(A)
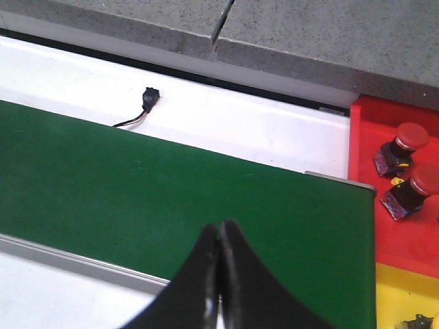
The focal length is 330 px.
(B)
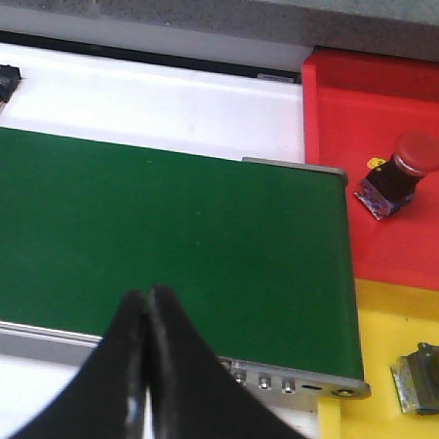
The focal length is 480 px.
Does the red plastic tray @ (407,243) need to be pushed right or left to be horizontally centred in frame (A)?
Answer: left
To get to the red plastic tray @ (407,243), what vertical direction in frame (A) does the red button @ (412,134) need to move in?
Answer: down
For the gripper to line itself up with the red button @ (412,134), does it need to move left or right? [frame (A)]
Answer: right
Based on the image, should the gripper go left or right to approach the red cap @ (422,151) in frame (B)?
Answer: right
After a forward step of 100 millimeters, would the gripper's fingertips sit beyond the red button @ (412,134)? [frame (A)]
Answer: no
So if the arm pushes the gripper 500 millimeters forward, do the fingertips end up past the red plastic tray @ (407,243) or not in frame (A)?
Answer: yes
